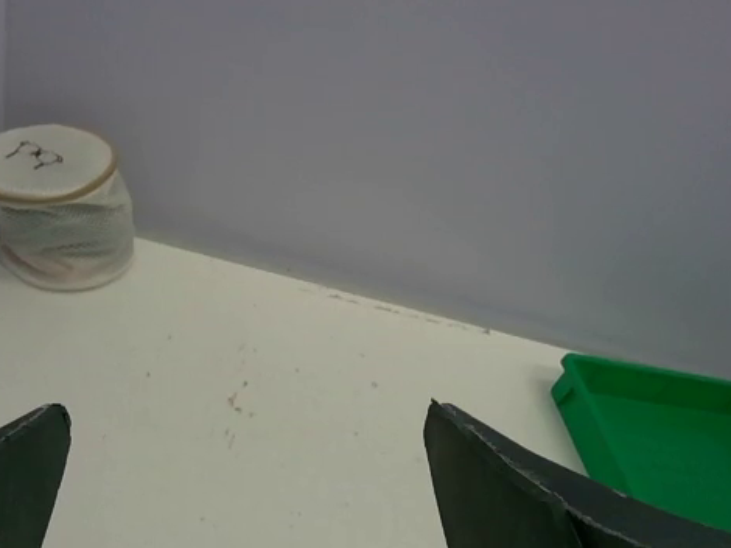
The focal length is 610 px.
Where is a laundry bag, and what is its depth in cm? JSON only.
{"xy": [48, 181], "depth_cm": 63.2}
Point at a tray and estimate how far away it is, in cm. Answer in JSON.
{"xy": [680, 441], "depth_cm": 83.4}
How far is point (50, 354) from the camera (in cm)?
63.4
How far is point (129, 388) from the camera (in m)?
0.634
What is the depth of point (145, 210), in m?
0.827
